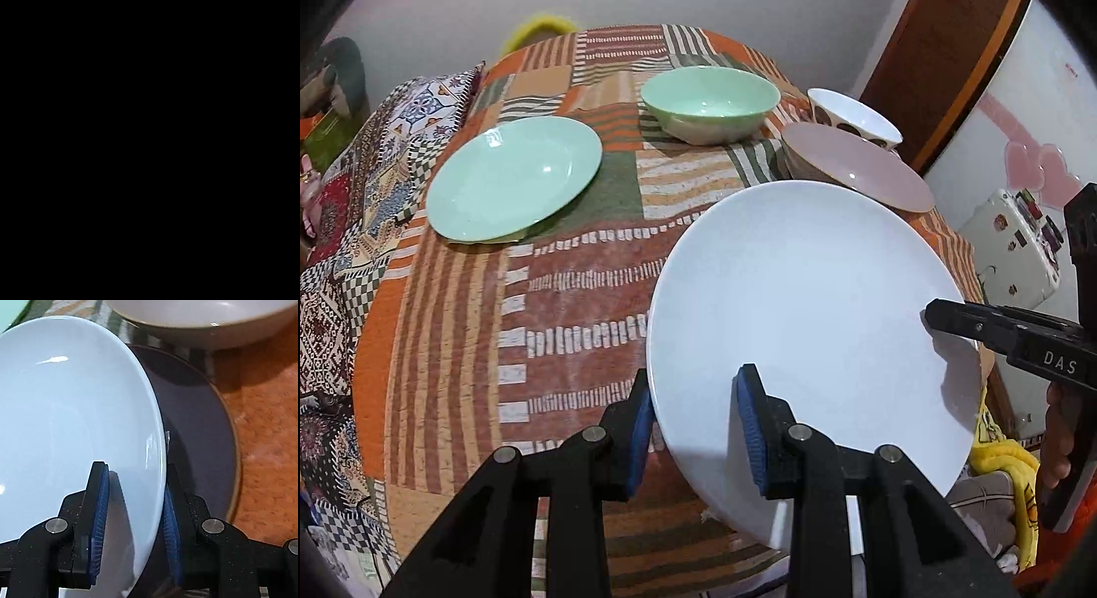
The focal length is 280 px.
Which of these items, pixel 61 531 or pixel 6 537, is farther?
pixel 6 537

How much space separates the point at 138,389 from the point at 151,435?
0.068 feet

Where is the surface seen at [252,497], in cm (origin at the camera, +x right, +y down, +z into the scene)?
(5.8, 2.8, 15.1)

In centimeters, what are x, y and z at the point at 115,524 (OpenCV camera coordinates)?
(-1.4, 3.2, 11.7)

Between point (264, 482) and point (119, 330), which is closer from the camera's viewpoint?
point (264, 482)

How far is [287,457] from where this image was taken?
0.152m

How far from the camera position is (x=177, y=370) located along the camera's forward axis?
0.594 ft

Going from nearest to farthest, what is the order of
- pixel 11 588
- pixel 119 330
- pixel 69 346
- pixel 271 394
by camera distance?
pixel 11 588 < pixel 69 346 < pixel 271 394 < pixel 119 330

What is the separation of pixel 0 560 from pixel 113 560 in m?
0.050

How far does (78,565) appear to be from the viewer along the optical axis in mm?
70

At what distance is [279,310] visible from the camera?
0.382 ft

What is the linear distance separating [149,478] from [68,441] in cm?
5.4

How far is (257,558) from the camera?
0.073 meters

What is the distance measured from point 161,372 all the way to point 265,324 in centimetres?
7.8

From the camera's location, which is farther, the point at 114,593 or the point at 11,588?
the point at 114,593

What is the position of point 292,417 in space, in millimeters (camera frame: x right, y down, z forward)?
(87, -17, 157)

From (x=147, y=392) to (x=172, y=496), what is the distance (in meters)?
0.042

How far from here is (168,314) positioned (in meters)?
0.212

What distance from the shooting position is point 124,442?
0.126 m

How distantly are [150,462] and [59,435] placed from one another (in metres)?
0.059

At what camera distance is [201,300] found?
211mm

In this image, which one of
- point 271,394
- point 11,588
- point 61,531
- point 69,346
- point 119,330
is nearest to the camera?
point 11,588

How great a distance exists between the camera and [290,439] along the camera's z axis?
0.154 metres
